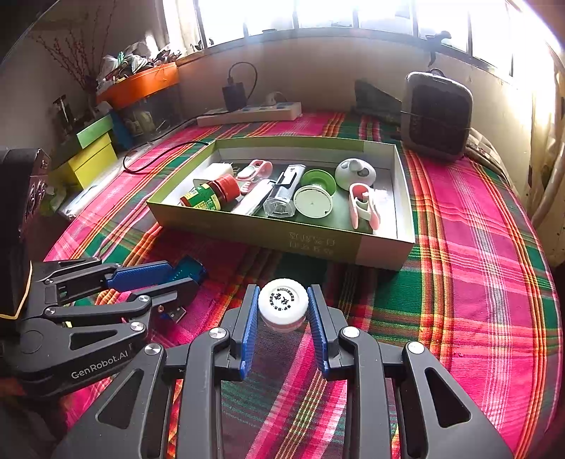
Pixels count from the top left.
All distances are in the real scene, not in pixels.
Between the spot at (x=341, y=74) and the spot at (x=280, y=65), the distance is 15.2 cm.
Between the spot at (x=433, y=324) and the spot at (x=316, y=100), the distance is 52.3 cm.
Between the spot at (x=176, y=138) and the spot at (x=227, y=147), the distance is 26.7 cm.
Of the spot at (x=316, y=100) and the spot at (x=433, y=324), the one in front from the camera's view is the spot at (x=433, y=324).
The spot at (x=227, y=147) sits 28.5 cm from the camera.
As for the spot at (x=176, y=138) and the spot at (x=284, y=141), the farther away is the spot at (x=176, y=138).
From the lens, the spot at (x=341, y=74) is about 38.4 cm away.
